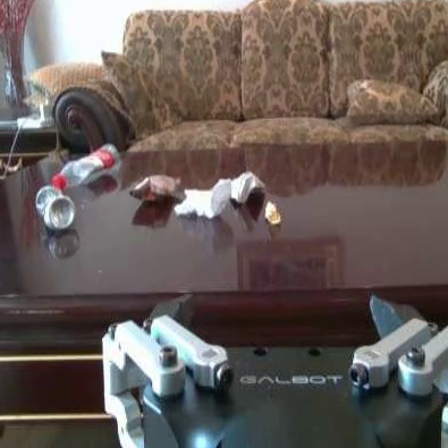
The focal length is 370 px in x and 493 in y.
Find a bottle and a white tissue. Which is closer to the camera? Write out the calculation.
Bottle: pixel (76, 172), depth ≈ 98.3 cm
White tissue: pixel (206, 204), depth ≈ 78.6 cm
Comparison: 78.6 < 98.3
Closer to the camera: white tissue
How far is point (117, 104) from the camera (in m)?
1.803
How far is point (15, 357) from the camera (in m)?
0.587
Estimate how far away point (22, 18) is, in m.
2.430
